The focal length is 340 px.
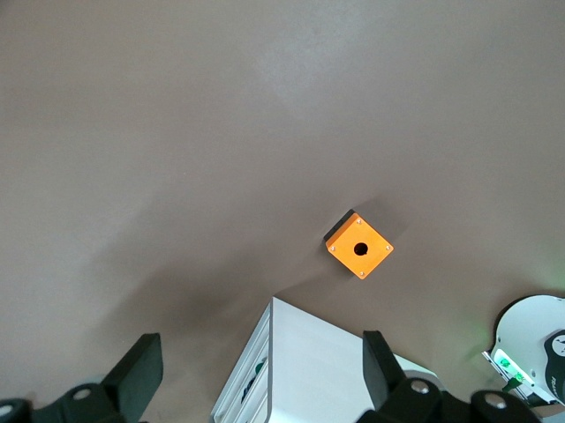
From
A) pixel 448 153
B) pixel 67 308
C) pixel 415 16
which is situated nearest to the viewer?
pixel 415 16

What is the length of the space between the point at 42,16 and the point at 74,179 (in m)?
0.246

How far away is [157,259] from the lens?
59.7 cm

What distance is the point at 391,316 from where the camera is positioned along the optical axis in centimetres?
62.3

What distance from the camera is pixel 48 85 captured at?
53.0 centimetres

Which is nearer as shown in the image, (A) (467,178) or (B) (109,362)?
(A) (467,178)

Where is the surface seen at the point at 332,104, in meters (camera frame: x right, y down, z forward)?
(0.075, -0.171, 0.537)

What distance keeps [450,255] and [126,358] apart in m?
0.586

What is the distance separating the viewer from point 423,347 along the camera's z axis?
639 mm

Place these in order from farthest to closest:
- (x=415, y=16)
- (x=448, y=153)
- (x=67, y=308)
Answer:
1. (x=67, y=308)
2. (x=448, y=153)
3. (x=415, y=16)

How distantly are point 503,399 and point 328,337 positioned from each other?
1.628 feet

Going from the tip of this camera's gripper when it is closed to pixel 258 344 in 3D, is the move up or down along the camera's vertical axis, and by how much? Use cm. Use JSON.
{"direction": "down", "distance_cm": 15.4}

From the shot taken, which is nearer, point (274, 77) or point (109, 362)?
point (274, 77)

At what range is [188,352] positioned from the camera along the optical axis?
64.0 cm

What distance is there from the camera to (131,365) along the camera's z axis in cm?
12.1

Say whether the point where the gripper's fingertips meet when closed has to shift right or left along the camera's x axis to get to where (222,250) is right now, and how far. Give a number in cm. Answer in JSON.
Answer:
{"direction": "left", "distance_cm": 9.6}

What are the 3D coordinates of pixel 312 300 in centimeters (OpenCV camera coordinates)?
(4.9, 15.9, 61.6)

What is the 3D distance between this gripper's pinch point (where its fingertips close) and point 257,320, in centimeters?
48.2

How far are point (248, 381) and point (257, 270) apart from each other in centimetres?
17.7

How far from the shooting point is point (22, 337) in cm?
63.1

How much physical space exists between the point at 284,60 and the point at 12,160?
1.551 feet

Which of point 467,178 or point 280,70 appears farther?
point 467,178

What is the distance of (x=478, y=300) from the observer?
617 mm

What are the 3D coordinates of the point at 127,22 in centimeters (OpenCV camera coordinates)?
(-23.7, -28.8, 51.0)

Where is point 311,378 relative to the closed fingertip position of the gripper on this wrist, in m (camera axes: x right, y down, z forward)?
(0.044, 0.149, 0.264)

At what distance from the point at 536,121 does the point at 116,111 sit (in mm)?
671

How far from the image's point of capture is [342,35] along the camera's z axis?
0.514 m
